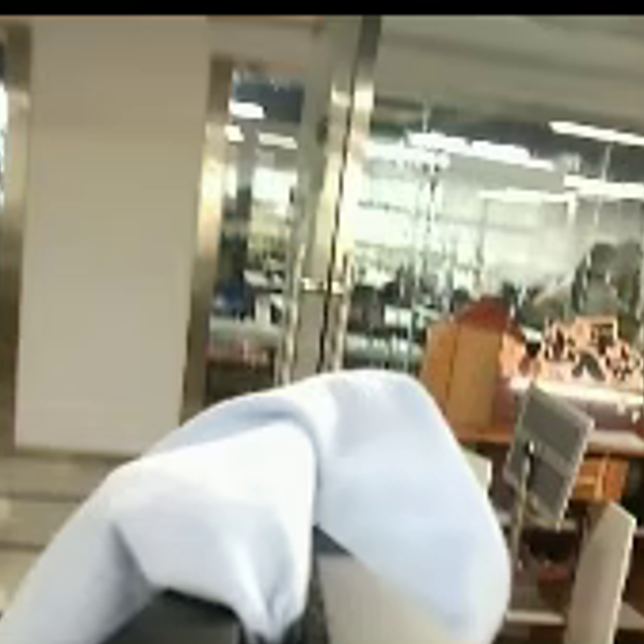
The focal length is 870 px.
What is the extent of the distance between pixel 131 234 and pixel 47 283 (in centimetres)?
33.8

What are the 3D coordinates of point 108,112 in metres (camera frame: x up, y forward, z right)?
(0.703, 2.951, -0.717)

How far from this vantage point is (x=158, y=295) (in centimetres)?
300.9

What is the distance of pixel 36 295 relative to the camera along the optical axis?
117.36 inches

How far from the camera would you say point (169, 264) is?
3004 mm

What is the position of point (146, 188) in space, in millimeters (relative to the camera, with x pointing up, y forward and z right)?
(453, 2978, -597)

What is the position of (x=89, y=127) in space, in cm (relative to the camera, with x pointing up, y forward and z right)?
(65.3, 294.8, -78.2)

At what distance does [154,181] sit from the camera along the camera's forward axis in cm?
298.0

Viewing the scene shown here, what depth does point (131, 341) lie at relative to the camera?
3019mm

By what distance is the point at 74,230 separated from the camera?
116.81 inches

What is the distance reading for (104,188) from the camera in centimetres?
296.5

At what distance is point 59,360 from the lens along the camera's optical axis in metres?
3.011

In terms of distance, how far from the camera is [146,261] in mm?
2995
